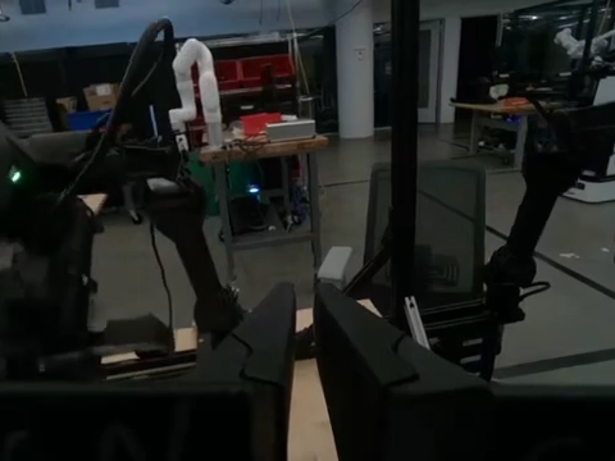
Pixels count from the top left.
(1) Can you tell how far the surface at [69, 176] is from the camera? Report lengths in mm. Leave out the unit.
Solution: 310
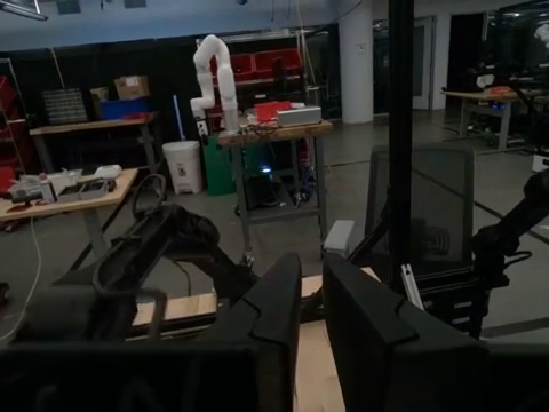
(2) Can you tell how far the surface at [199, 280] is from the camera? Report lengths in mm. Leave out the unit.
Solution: 2798
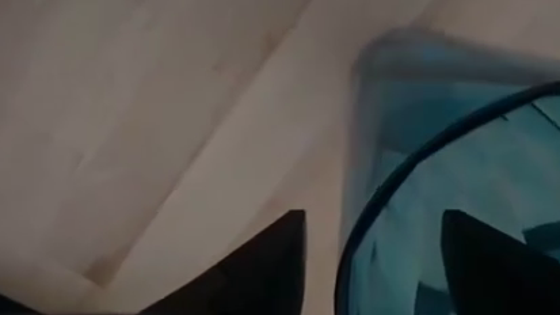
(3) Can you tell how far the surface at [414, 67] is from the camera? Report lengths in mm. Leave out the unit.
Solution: 219
